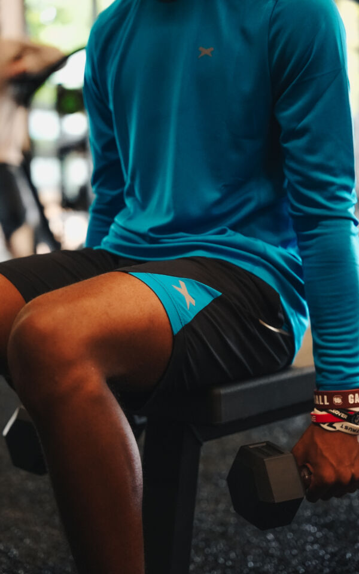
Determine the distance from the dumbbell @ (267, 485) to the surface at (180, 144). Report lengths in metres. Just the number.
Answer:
0.66
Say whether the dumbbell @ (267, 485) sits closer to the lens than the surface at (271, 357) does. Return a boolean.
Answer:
True
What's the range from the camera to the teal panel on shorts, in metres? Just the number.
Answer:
1.41
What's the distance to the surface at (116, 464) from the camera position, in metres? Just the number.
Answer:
1.26
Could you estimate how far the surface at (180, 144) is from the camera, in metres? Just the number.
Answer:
1.65
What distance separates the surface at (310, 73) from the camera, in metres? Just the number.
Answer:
1.50
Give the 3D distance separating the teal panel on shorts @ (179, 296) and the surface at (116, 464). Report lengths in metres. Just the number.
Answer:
0.30
